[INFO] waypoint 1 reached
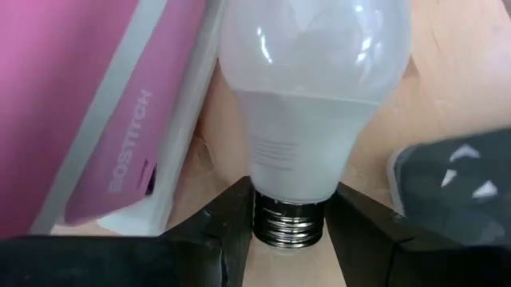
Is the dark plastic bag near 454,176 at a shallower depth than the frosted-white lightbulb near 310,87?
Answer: no
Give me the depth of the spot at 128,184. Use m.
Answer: approx. 0.080 metres
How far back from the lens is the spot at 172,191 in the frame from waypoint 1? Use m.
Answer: approx. 0.102 metres
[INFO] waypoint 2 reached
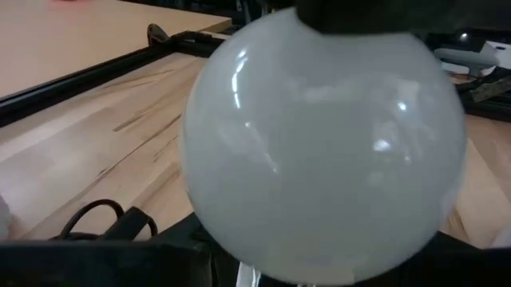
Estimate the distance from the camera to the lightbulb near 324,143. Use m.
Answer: approx. 0.050 metres
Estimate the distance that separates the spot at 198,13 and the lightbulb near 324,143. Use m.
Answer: approx. 0.948 metres
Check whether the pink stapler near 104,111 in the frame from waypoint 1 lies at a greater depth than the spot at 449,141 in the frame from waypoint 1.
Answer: no
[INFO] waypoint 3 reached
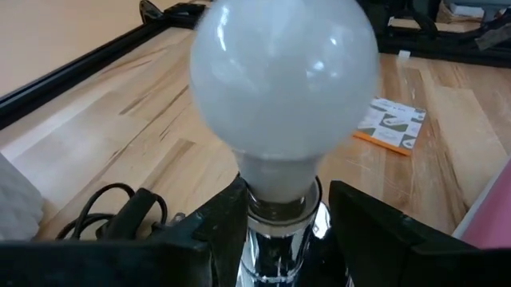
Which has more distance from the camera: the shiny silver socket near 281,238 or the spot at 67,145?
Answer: the spot at 67,145
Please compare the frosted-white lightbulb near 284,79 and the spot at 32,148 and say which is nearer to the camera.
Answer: the frosted-white lightbulb near 284,79
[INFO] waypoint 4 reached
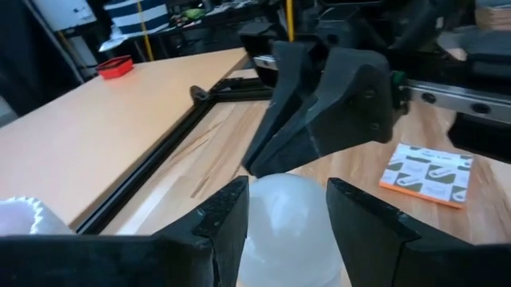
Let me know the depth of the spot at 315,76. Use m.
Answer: approx. 0.164 metres
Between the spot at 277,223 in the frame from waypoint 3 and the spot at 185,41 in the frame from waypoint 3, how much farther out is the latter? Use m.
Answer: approx. 0.332 metres
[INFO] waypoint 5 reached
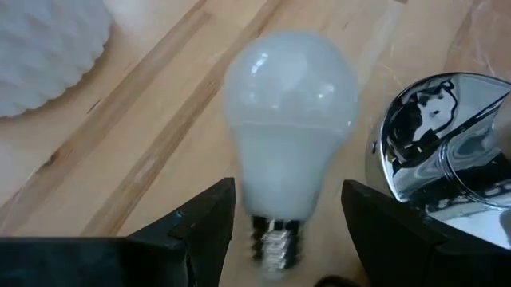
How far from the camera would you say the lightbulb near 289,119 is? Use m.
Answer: approx. 0.110 metres
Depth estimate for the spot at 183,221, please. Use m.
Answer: approx. 0.068 metres
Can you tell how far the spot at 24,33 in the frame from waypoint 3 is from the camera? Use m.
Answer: approx. 0.488 metres
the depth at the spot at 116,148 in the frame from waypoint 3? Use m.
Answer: approx. 0.247 metres
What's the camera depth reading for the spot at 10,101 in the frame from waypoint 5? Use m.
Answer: approx. 0.139 metres
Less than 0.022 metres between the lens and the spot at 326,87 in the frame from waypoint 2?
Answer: no
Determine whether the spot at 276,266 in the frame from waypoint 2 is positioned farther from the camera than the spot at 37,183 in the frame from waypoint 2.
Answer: no
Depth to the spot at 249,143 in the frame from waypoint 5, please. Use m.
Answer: approx. 0.113 metres
